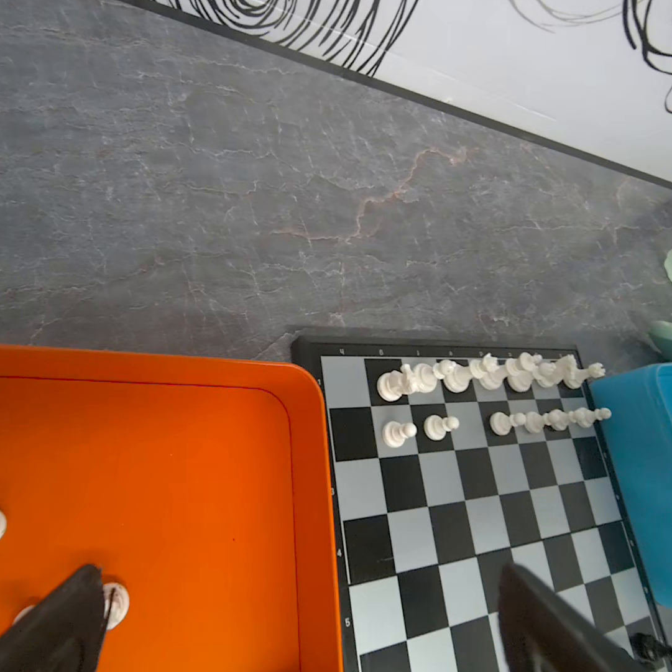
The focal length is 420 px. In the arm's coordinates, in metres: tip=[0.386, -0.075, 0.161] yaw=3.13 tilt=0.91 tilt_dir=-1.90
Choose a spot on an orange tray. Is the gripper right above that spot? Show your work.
Orange tray: pixel (152, 467)
Spot straight below the gripper: (194, 551)
Gap right in the picture ≈ -0.025 m
Gap up in the picture ≈ 0.040 m
Picture right, in the arm's axes = (cos(yaw), sin(yaw)) = (cos(3.13), sin(3.13)) = (-1.000, 0.012)
Picture up, in the arm's axes = (-sin(yaw), cos(yaw)) = (-0.012, -1.000)
Move = gap right · picture right + gap up · picture up = -0.025 · (-1.000, 0.012) + 0.040 · (-0.012, -1.000) = (0.025, -0.040) m
New position = tip + move = (0.386, -0.075) + (0.025, -0.040) = (0.411, -0.115) m
Distance to move = √(0.025² + (-0.040)²) = 0.047 m
Lined up (within 0.02 m)? 0.047 ≥ 0.02, so no
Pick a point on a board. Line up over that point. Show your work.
Board: pixel (475, 500)
Spot straight below the gripper: (194, 551)
Gap right in the picture ≈ 0.187 m
Gap up in the picture ≈ 0.025 m
Picture right, in the arm's axes = (cos(yaw), sin(yaw)) = (cos(3.13), sin(3.13)) = (-1.000, 0.012)
Picture up, in the arm's axes = (-sin(yaw), cos(yaw)) = (-0.012, -1.000)
Move = gap right · picture right + gap up · picture up = 0.187 · (-1.000, 0.012) + 0.025 · (-0.012, -1.000) = (-0.187, -0.023) m
New position = tip + move = (0.386, -0.075) + (-0.187, -0.023) = (0.199, -0.098) m
Distance to move = √((-0.187)² + (-0.023)²) = 0.188 m
Lined up before the move (within 0.02 m)? 0.188 ≥ 0.02, so no
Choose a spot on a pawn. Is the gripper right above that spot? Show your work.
Pawn: pixel (401, 430)
Spot straight below the gripper: (194, 551)
Gap right in the picture ≈ 0.117 m
Gap up in the picture ≈ 0.062 m
Picture right, in the arm's axes = (cos(yaw), sin(yaw)) = (cos(3.13), sin(3.13)) = (-1.000, 0.012)
Picture up, in the arm's axes = (-sin(yaw), cos(yaw)) = (-0.012, -1.000)
Move = gap right · picture right + gap up · picture up = 0.117 · (-1.000, 0.012) + 0.062 · (-0.012, -1.000) = (-0.118, -0.061) m
New position = tip + move = (0.386, -0.075) + (-0.118, -0.061) = (0.268, -0.136) m
Distance to move = √((-0.118)² + (-0.061)²) = 0.133 m
Lined up (within 0.02 m)? 0.133 ≥ 0.02, so no
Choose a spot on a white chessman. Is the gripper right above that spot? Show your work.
White chessman: pixel (438, 425)
Spot straight below the gripper: (194, 551)
Gap right in the picture ≈ 0.152 m
Gap up in the picture ≈ 0.069 m
Picture right, in the arm's axes = (cos(yaw), sin(yaw)) = (cos(3.13), sin(3.13)) = (-1.000, 0.012)
Picture up, in the arm's axes = (-sin(yaw), cos(yaw)) = (-0.012, -1.000)
Move = gap right · picture right + gap up · picture up = 0.152 · (-1.000, 0.012) + 0.069 · (-0.012, -1.000) = (-0.153, -0.067) m
New position = tip + move = (0.386, -0.075) + (-0.153, -0.067) = (0.233, -0.142) m
Distance to move = √((-0.153)² + (-0.067)²) = 0.167 m
Lined up (within 0.02 m)? 0.167 ≥ 0.02, so no
